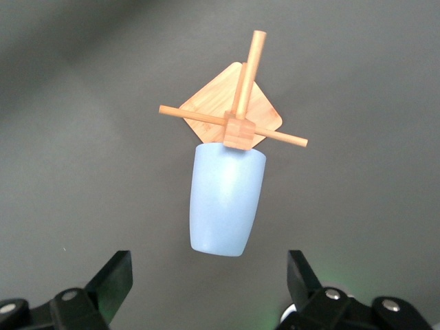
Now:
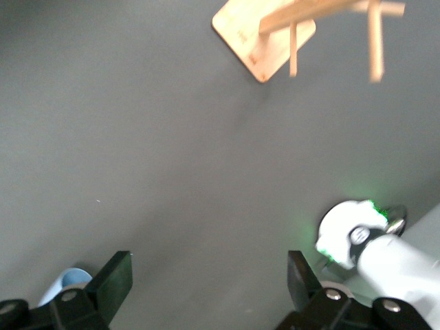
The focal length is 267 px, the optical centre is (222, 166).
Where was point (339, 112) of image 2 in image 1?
[308, 203]
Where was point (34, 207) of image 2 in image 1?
[12, 245]
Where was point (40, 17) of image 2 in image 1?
[40, 97]
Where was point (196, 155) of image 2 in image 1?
[156, 223]
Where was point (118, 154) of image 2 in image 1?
[86, 211]
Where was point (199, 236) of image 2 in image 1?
[153, 301]
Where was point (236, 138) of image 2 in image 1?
hidden
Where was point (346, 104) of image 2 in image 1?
[316, 197]
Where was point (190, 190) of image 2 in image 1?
[147, 254]
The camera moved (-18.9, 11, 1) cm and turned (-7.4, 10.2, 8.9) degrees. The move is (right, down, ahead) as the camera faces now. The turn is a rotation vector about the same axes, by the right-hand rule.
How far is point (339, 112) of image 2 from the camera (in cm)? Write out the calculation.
Match in image 1: (308, 203)
Lens distortion: small
With the camera's turn undone = (308, 203) rotated by (7.4, -10.2, -8.9) degrees = (259, 158)
Disparity in x = 259 - 339 = -80 px
Pixels from centre = 259 - 222 = 37 px
Depth = (focal length × move right - pixels from centre × move ahead) / disparity = (267 × (-18.9) - 37 × 1) / (-80) = (-5046.3 - 37) / (-80) = -5083.3 / (-80) = 63.5 cm
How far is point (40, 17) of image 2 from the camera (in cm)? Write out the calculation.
Match in image 1: (40, 97)
Lens distortion: small
With the camera's turn undone = (40, 97) rotated by (7.4, -10.2, -8.9) degrees = (-64, 84)
Disparity in x = -64 - 40 = -104 px
Pixels from centre = -64 - 222 = -286 px
Depth = (focal length × move right - pixels from centre × move ahead) / disparity = (267 × (-18.9) - (-286) × 1) / (-104) = (-5046.3 - (-286)) / (-104) = -4760.3 / (-104) = 45.8 cm
